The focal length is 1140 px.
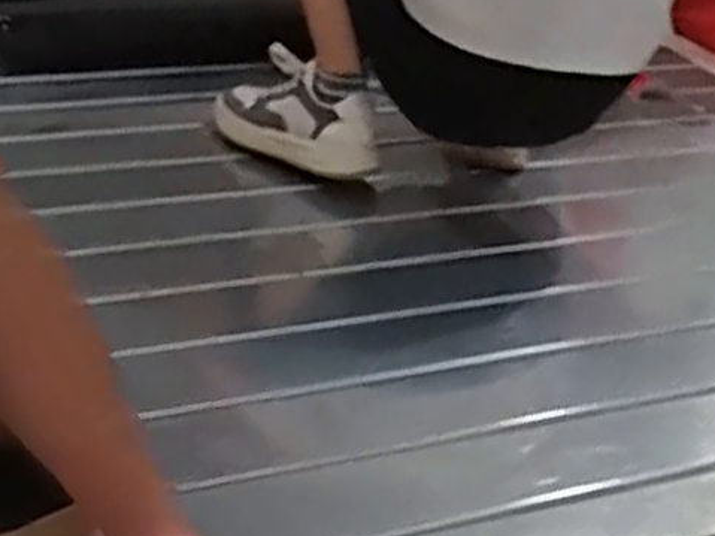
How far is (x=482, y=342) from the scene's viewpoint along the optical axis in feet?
4.17

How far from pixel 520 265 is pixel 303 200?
0.977ft

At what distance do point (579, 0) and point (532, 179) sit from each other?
1.477 feet

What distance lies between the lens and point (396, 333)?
128.7 cm

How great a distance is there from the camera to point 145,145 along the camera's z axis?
1.65m

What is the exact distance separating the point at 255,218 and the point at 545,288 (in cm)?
37.8

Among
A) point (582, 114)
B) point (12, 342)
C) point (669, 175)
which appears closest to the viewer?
point (12, 342)

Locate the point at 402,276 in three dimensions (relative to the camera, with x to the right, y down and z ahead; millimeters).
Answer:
(53, 11, 1372)

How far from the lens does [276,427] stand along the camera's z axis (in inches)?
44.50

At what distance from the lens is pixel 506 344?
127.8 cm

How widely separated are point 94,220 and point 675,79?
1.17 meters

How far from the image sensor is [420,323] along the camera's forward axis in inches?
51.15

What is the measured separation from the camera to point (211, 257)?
1435mm

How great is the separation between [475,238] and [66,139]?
0.60 m

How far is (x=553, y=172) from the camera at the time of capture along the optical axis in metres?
1.82

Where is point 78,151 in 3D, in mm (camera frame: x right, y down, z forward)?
(-401, -168, 1620)

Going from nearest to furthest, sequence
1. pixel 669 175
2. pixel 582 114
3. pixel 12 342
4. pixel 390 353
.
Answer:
pixel 12 342 < pixel 390 353 < pixel 582 114 < pixel 669 175

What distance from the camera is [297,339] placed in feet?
4.14

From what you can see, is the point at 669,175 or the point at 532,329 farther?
the point at 669,175

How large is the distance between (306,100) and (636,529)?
2.576 feet

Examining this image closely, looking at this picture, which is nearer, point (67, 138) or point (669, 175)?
point (67, 138)

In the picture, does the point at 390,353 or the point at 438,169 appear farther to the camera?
the point at 438,169

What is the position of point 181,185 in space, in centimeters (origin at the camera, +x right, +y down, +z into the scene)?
(-22.7, -10.6, 146.0)
